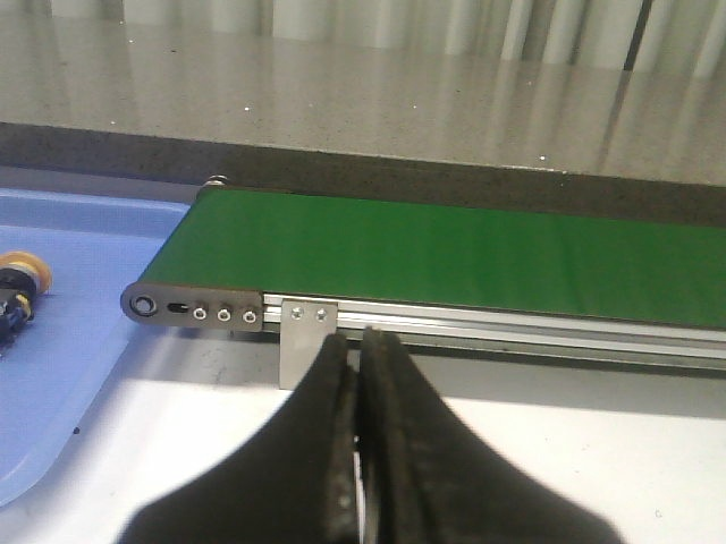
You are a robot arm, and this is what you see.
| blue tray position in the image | [79, 341] |
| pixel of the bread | bread not visible |
